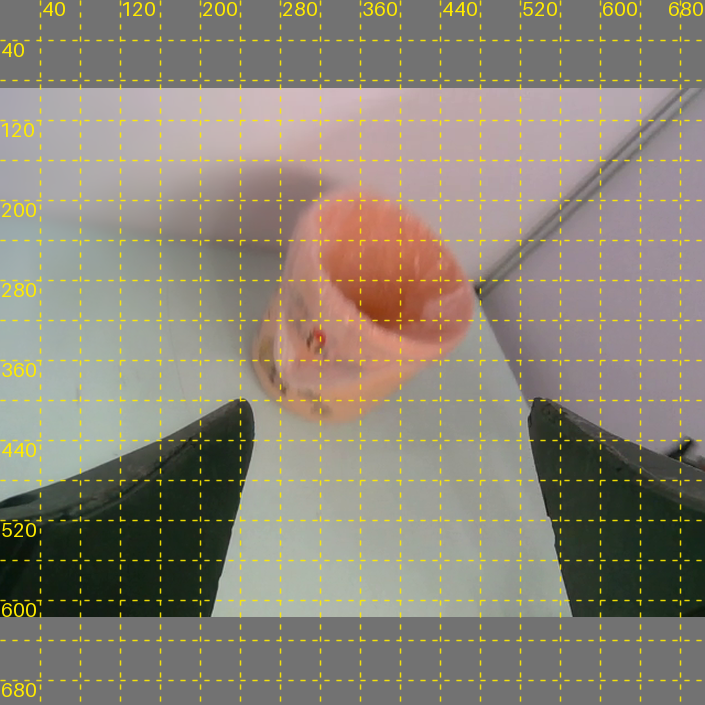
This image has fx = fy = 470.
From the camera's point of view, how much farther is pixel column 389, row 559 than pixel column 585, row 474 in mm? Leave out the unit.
533
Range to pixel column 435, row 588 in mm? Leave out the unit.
640
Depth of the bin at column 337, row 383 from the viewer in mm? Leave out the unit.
580
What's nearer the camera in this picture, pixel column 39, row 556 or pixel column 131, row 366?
pixel column 39, row 556
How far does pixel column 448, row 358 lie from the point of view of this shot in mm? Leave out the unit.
923
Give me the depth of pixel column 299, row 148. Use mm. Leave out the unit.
680
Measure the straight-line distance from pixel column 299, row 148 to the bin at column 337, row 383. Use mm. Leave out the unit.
348
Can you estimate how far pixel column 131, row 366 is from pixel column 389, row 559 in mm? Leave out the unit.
417
